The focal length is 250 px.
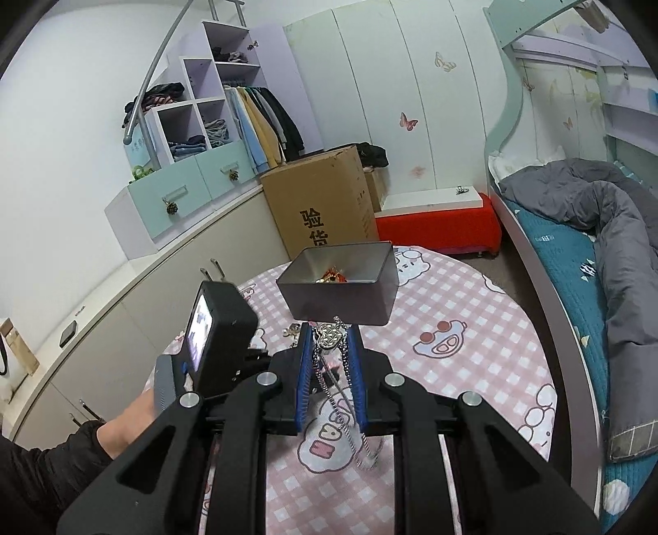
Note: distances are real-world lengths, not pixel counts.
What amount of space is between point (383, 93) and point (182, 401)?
5.819ft

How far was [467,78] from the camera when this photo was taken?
3.519 ft

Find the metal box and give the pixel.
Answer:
[341,296]

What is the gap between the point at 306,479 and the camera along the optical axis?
0.17 meters

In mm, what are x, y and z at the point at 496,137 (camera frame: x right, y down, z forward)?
(1082, -837, 1207)

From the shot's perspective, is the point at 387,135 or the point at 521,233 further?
the point at 387,135

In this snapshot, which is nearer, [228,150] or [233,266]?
[233,266]

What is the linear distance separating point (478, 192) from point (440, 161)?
331 millimetres

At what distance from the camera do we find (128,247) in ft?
3.01

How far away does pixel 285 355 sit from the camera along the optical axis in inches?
3.72

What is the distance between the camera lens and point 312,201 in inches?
46.19

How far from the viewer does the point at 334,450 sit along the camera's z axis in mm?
186

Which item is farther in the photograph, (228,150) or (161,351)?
(228,150)

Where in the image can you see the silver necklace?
[329,339]

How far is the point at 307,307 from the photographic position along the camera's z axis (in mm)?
339

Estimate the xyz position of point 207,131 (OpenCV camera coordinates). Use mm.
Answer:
(-617, -703, 1064)

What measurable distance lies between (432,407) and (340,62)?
1852 millimetres

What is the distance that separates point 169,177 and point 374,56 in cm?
140.5

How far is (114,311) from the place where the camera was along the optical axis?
56.7 centimetres
